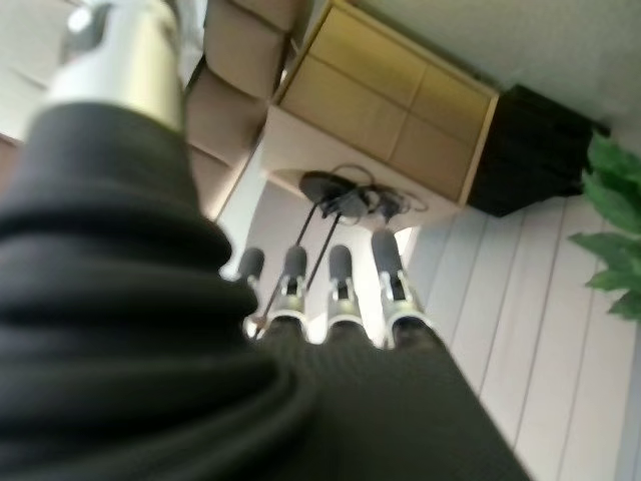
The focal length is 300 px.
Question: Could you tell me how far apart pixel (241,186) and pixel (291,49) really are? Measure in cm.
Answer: 39.5 cm

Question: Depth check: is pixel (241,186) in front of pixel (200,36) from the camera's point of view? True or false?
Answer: false

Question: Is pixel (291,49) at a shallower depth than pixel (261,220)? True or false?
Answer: true

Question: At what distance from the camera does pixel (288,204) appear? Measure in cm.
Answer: 92.7 cm

